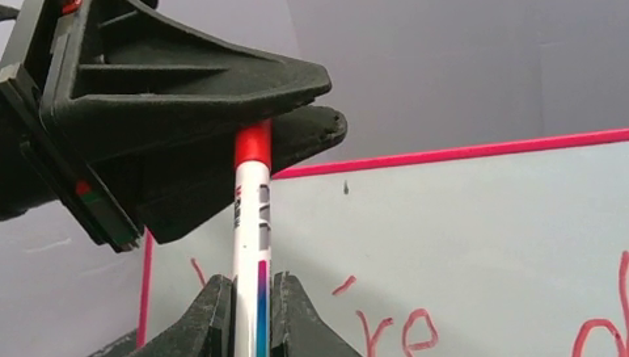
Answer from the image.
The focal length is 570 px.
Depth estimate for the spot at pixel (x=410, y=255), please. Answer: The depth is 29.2 cm.
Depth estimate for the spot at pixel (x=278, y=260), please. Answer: The depth is 32.4 cm.
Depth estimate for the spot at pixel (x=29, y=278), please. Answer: The depth is 70.4 cm.
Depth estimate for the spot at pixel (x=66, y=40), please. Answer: The depth is 19.5 cm.
